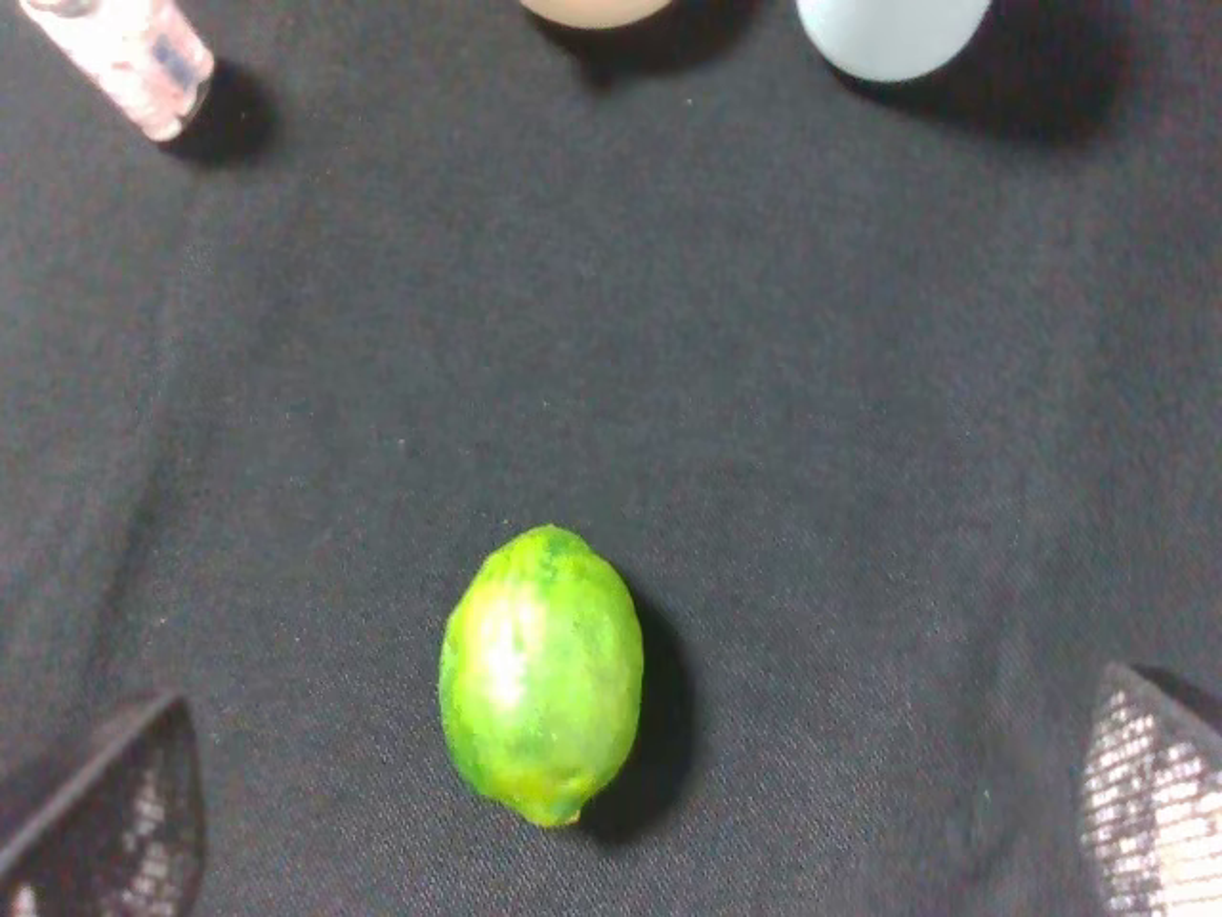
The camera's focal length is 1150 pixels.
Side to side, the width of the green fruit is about 0.062 metres.
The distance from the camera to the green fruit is 0.337 metres.
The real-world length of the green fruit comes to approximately 0.090 metres.
